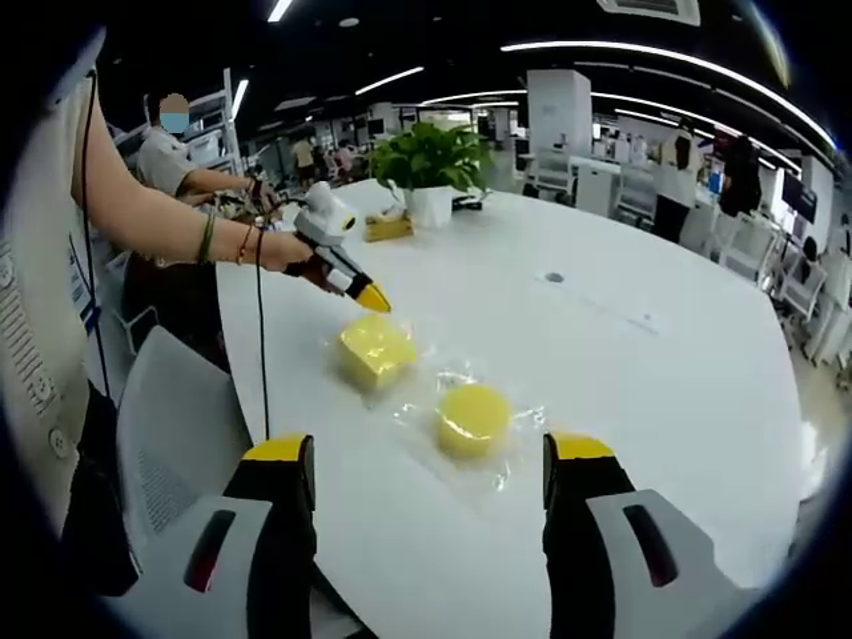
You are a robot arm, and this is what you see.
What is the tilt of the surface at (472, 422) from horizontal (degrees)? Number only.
3

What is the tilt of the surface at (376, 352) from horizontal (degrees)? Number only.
2

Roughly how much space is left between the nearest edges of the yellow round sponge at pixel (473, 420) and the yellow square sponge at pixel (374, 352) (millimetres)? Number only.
74

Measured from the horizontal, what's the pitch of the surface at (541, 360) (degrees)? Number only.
0

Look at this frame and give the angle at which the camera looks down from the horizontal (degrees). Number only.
37

